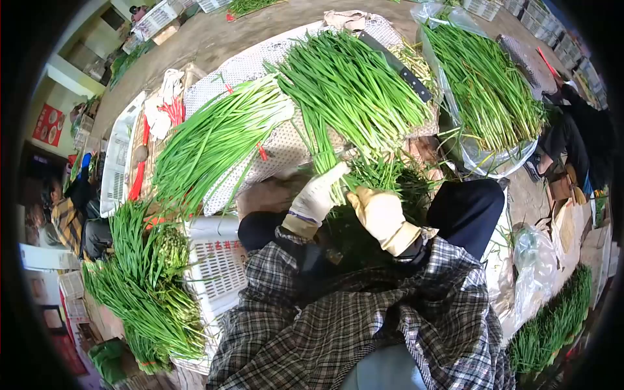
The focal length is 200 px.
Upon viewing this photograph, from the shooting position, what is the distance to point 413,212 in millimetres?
608

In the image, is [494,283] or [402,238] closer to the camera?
[402,238]

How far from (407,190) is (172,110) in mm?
858

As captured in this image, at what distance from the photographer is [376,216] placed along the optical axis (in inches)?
13.19

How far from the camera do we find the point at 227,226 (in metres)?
0.713

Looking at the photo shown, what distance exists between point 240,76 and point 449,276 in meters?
0.728

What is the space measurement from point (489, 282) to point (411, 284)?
0.808 meters

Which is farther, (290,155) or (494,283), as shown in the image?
(494,283)

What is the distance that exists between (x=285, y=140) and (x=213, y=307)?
20.59 inches

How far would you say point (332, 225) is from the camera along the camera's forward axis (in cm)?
63.3

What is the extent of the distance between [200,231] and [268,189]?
0.337 metres

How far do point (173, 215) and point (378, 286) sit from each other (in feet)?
1.834

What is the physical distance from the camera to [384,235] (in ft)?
1.092

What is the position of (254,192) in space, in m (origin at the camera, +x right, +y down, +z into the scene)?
(-0.269, -0.020, 0.772)

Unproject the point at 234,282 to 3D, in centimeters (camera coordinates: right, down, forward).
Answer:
(-30.2, 29.4, 60.0)

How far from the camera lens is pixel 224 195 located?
47.2 centimetres

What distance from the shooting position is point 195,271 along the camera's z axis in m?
0.467

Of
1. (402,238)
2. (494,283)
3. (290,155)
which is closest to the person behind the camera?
(402,238)

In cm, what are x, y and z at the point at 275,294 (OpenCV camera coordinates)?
(-8.0, 17.1, 31.6)

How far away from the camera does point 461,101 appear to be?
415 mm

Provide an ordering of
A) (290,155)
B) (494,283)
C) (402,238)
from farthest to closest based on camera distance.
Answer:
1. (494,283)
2. (290,155)
3. (402,238)

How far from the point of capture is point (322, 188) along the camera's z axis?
1.257ft
